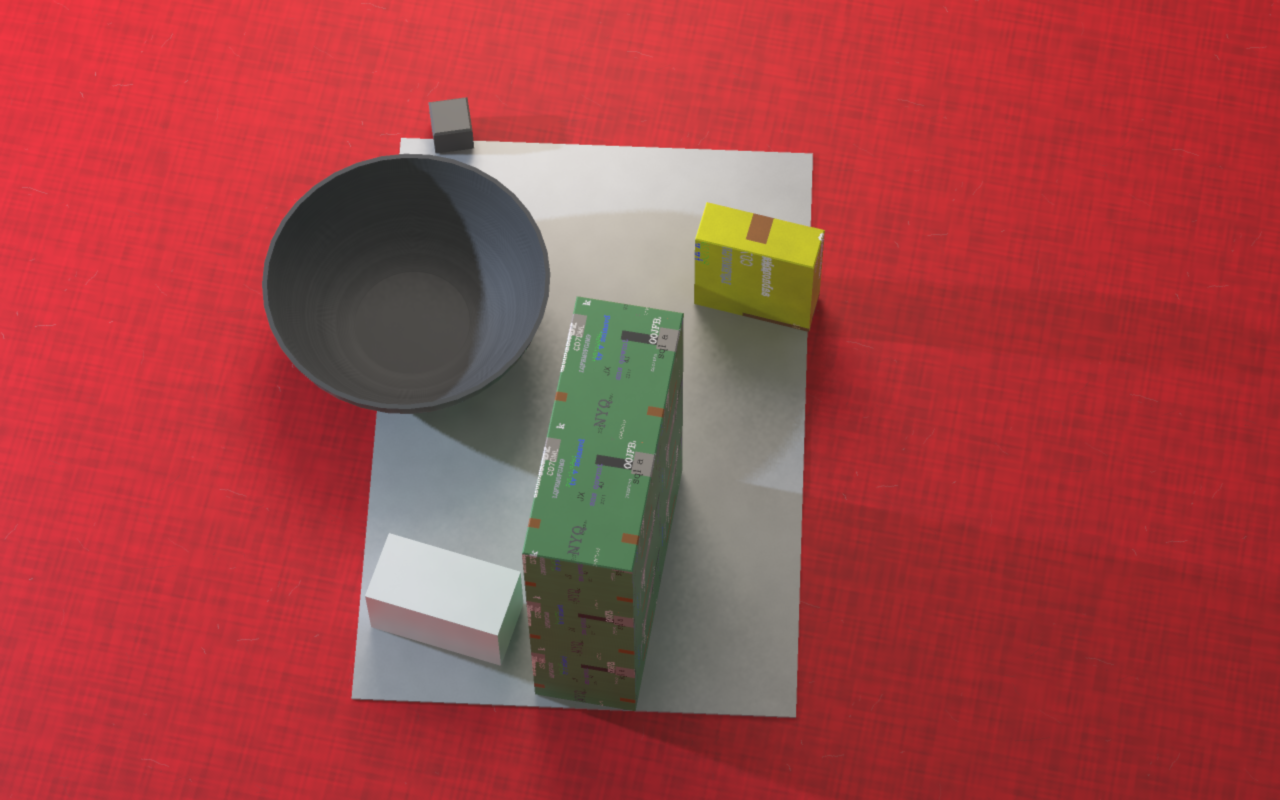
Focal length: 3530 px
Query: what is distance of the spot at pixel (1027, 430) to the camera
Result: 219 cm
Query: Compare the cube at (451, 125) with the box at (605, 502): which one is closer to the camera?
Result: the box
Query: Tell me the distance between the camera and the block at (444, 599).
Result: 209 cm
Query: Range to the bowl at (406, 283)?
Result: 223 cm
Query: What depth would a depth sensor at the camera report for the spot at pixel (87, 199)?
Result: 226 cm
